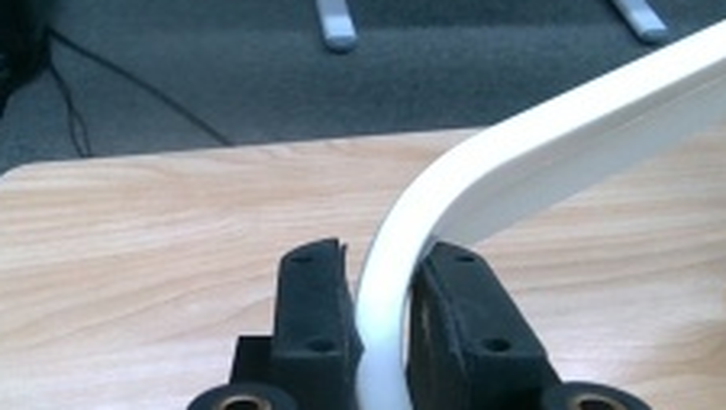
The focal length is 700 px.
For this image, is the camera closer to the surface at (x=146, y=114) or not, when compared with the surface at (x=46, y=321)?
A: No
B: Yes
A
